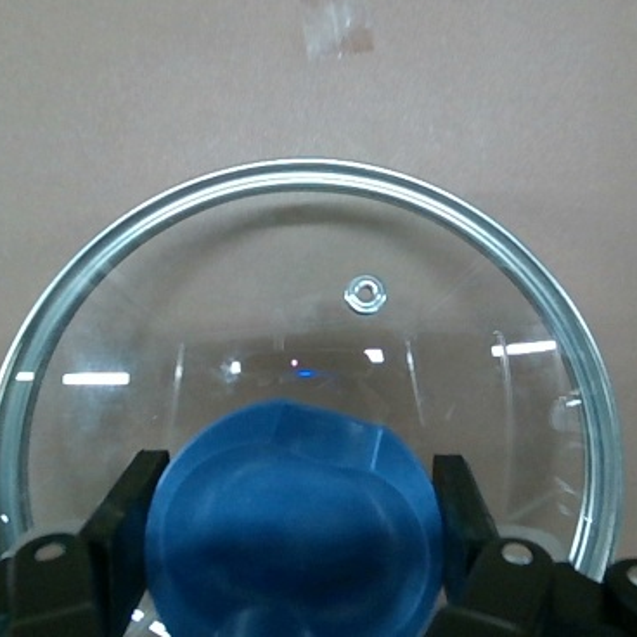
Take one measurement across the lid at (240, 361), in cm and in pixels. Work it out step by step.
Physical size ≈ 16.8 cm
Endpoints: (9, 354), (605, 373)
Size in pixels = sqrt((605 - 9)^2 + (373 - 354)^2) = 596 px
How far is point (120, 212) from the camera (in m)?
0.234
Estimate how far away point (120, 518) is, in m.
0.128
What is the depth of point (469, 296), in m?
0.239
